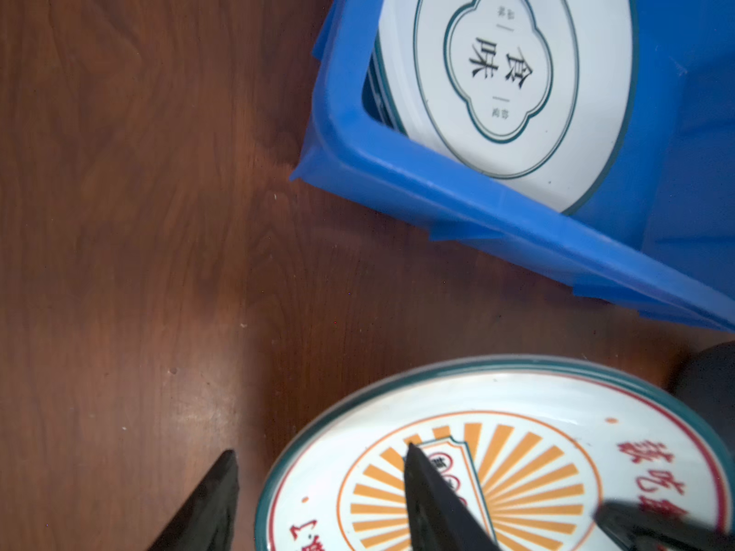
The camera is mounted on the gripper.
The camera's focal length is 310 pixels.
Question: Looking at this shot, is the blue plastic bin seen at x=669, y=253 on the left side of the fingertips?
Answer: no

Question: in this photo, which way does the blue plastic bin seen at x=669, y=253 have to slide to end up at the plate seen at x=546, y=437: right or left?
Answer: left

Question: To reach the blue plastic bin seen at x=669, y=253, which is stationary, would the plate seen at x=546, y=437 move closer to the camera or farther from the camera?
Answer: farther

